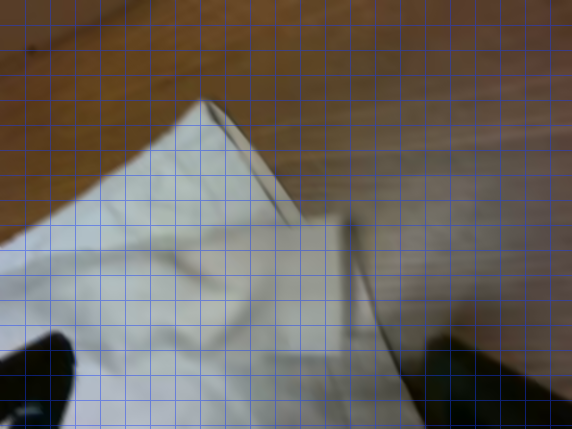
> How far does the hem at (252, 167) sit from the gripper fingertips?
14.2 cm.
